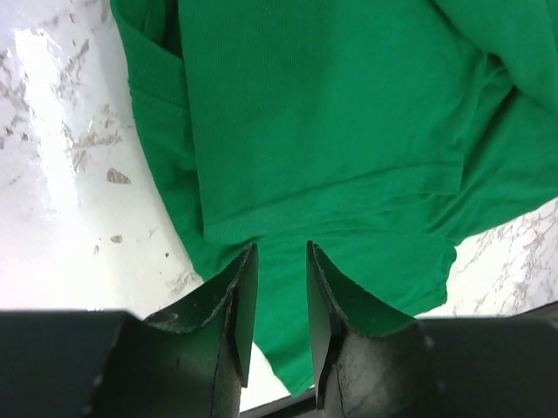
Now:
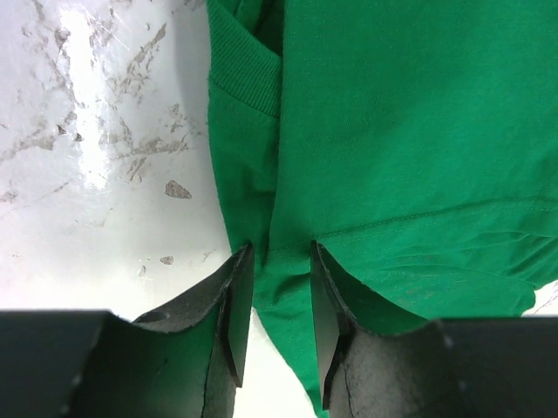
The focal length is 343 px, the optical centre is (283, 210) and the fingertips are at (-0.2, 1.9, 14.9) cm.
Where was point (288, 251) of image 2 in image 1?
[221, 224]
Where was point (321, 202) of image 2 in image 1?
[241, 178]
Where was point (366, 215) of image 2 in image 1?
[285, 187]
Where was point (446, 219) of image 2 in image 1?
[357, 185]
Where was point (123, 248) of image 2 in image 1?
[76, 231]
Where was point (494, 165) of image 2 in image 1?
[389, 138]
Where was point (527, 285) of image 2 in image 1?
[447, 241]
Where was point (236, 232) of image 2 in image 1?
[175, 210]
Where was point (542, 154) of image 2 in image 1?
[431, 125]
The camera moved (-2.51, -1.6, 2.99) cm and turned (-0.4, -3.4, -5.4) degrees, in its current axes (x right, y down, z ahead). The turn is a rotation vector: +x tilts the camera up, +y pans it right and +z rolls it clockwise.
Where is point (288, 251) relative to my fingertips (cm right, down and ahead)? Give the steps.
Match in image 1: (221, 224)
Lens distortion: small
Without the rotation = (221, 224) rotated by (0.4, 3.4, 5.4) degrees = (241, 217)
Disparity in x = 241 - 288 = -47 px
Pixels from centre = 241 - 283 = -42 px
Depth = (focal length * move right - pixels from centre * move ahead) / disparity = (343 * (-2.51) - (-42) * 2.99) / (-47) = (-860.93 - (-125.58)) / (-47) = -735.35 / (-47) = 15.6 cm
Right of the camera = (x - centre x) * depth / focal length = (288 - 283) * 15.6 / 343 = 0.2 cm
Down from the camera = (y - centre y) * depth / focal length = (251 - 210) * 15.6 / 343 = 1.9 cm
Offset = (right, down, depth) - fingertips = (0.2, 1.9, 15.6) - (-0.2, 1.9, 14.9) = (0.4, 0.0, 0.7) cm
Between the fingers? yes
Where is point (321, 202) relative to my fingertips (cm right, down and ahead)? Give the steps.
Match in image 1: (241, 178)
Lens distortion: small
Without the rotation = (241, 178) rotated by (0.4, 3.4, 5.4) degrees = (265, 173)
Disparity in x = 265 - 321 = -56 px
Pixels from centre = 265 - 283 = -18 px
Depth = (focal length * move right - pixels from centre * move ahead) / disparity = (343 * (-2.51) - (-18) * 2.99) / (-56) = (-860.93 - (-53.82)) / (-56) = -807.11 / (-56) = 14.4 cm
Right of the camera = (x - centre x) * depth / focal length = (321 - 283) * 14.4 / 343 = 1.6 cm
Down from the camera = (y - centre y) * depth / focal length = (202 - 210) * 14.4 / 343 = -0.3 cm
Offset = (right, down, depth) - fingertips = (1.6, -0.3, 14.4) - (-0.2, 1.9, 14.9) = (1.8, -2.2, -0.5) cm
Between the fingers? maybe
